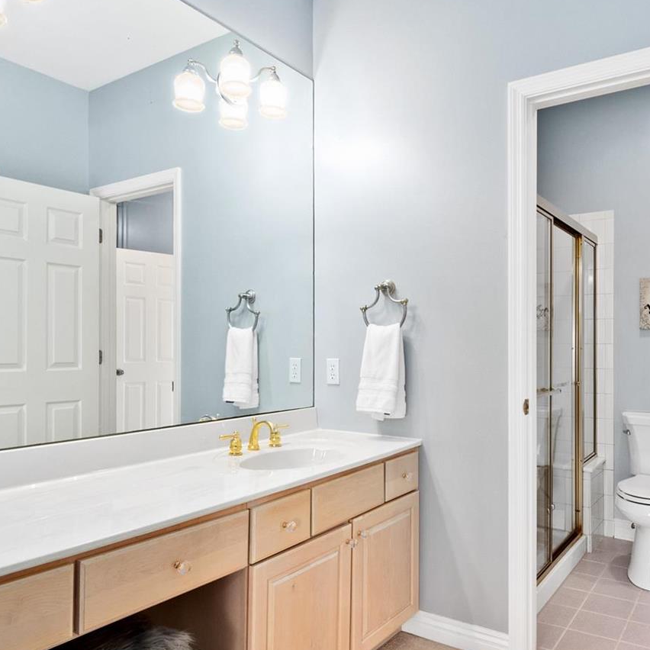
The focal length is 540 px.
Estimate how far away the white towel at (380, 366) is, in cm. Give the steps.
Edge pixels: (382, 325), (380, 420)
Actual size ≈ 38.7 cm
Apparent size = √((382 - 380)² + (420 - 325)²) = 95 px
Depth = focal length × actual size / apparent size = 540 × 38.7 / 95 = 220.0 cm
